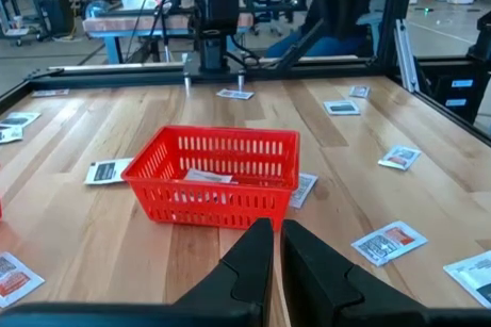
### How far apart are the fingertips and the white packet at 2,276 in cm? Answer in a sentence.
Measured from the fingertips, the white packet at 2,276 is 27.9 cm away.

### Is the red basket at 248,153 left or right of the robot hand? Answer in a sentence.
Measured against the claw, the red basket at 248,153 lies left.

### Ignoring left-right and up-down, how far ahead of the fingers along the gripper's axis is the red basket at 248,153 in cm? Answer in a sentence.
In the gripper's forward direction, the gap from the tips to the red basket at 248,153 measures 28.1 cm.

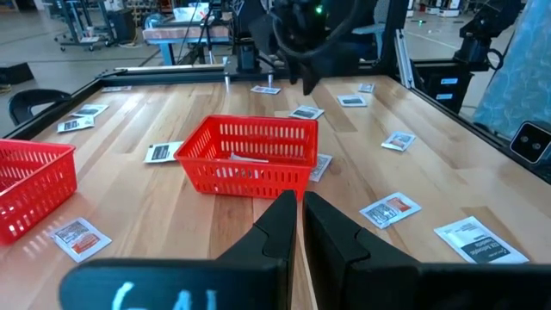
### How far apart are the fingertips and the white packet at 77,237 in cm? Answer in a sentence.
Measured from the fingertips, the white packet at 77,237 is 27.9 cm away.

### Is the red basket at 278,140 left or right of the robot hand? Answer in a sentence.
Measured against the claw, the red basket at 278,140 lies left.

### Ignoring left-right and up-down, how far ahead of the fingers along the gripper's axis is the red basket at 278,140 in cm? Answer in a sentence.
In the gripper's forward direction, the gap from the tips to the red basket at 278,140 measures 28.2 cm.

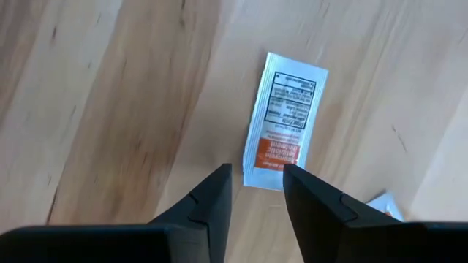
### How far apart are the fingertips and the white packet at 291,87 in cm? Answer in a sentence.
Measured from the fingertips, the white packet at 291,87 is 4.5 cm away.

